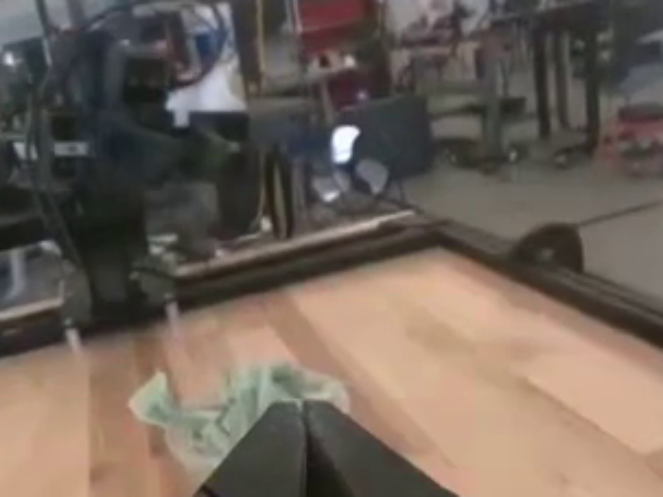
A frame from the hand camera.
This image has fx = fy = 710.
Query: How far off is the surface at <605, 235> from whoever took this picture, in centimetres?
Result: 343.1 centimetres.
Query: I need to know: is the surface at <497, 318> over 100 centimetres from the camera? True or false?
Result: False.
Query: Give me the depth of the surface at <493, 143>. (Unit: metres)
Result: 4.435 metres.
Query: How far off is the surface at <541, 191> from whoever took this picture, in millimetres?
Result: 3951 millimetres.
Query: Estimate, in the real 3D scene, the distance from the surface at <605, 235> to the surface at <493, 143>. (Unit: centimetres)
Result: 118.5 centimetres.
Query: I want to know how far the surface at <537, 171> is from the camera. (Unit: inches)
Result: 163.9 inches.
